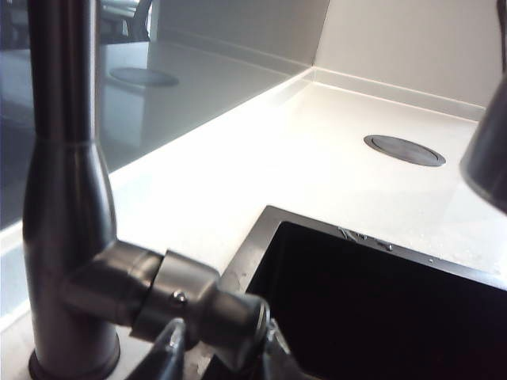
Question: How much approach distance remains between the fingertips and the faucet? A rough figure will do.
Answer: 6 centimetres.

Question: Sideways distance, fingertips to the faucet? A rough figure will do.
Answer: Left by 7 centimetres.

